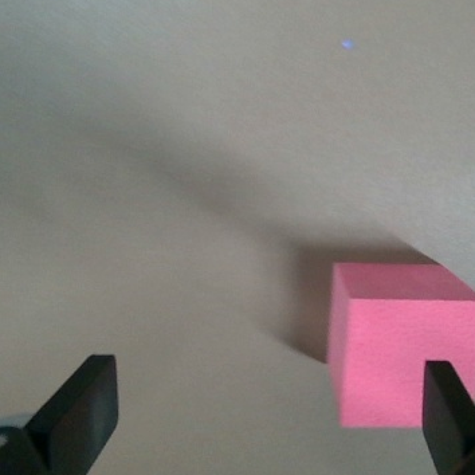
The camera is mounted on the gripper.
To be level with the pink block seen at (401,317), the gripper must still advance 5 centimetres.
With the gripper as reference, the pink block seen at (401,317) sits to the right.
